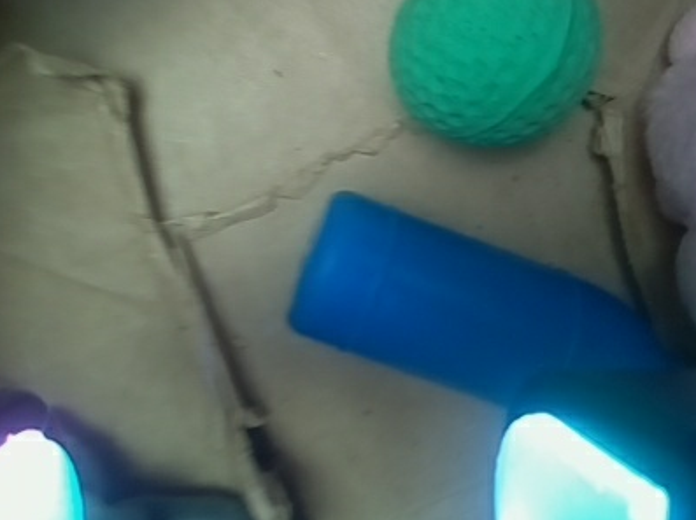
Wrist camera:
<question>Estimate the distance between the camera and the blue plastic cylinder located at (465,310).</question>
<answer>0.103 meters.</answer>
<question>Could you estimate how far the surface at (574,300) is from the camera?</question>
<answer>0.107 meters.</answer>
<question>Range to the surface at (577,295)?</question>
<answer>0.108 meters.</answer>
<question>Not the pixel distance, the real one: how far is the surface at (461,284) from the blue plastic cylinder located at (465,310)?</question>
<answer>0.004 meters.</answer>
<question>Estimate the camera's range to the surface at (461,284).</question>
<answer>0.103 meters.</answer>
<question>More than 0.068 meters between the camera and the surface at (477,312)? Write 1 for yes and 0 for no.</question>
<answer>1</answer>
